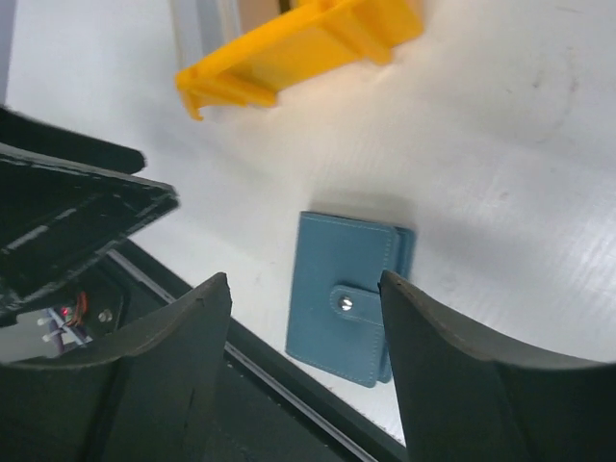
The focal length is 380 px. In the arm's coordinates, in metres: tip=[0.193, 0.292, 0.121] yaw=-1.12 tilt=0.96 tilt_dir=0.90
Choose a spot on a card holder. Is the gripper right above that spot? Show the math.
Card holder: pixel (339, 288)
Where the gripper would land: (386, 258)
Error right in the picture ≈ -0.030 m
Error up in the picture ≈ -0.021 m
Picture right, in the arm's axes = (cos(yaw), sin(yaw)) = (cos(-1.12), sin(-1.12)) = (0.436, -0.900)
Picture up, in the arm's axes = (-sin(yaw), cos(yaw)) = (0.900, 0.436)
Move = error right × picture right + error up × picture up = -0.030 × (0.436, -0.900) + (-0.021) × (0.900, 0.436) = (-0.032, 0.018) m
Goal = tip + move = (0.193, 0.292) + (-0.032, 0.018) = (0.161, 0.310) m
Length of the move = √((-0.032)² + 0.018²) = 0.037 m
Lined up (within 0.02 m)? 0.037 ≥ 0.02, so no
